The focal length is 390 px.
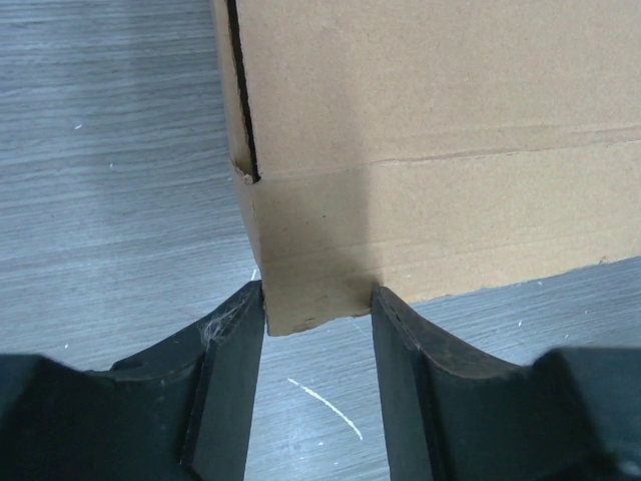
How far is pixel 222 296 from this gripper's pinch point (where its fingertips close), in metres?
0.096

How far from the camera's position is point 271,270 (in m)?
0.137

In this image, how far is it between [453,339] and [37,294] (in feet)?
0.688

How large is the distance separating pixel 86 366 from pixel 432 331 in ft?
0.676

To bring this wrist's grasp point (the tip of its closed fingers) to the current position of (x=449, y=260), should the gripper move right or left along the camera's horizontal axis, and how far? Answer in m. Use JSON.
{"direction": "right", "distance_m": 0.052}

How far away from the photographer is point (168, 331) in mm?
224

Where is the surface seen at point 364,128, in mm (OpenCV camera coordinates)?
(15, -39, 136)

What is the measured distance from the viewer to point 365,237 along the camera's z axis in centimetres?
14.2

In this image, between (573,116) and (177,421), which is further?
(573,116)

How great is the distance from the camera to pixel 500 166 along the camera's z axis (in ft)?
0.476

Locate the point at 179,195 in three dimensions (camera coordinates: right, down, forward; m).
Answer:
(-0.074, -0.024, 0.206)

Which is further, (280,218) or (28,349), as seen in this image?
(28,349)

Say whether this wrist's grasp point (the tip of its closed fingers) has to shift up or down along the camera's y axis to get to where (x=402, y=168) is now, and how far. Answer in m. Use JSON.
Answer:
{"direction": "up", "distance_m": 0.043}

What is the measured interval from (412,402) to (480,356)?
17 millimetres

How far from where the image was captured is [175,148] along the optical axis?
19.9cm

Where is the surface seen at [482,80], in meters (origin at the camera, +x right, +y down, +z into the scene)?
(0.057, -0.058, 0.139)

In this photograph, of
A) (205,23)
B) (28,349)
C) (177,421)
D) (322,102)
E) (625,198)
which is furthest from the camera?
(28,349)

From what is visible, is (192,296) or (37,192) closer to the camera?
(37,192)

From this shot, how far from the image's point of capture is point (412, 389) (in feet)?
0.271

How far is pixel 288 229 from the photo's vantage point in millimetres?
136

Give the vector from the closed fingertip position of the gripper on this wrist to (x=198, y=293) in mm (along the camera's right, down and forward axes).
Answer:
(-67, 12, 73)

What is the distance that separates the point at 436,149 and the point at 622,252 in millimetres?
108

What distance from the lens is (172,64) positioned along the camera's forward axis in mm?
189

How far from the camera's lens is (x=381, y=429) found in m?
0.284

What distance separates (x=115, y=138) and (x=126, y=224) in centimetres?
4.4

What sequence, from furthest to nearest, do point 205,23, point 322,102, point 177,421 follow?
1. point 205,23
2. point 322,102
3. point 177,421

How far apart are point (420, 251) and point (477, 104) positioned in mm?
56
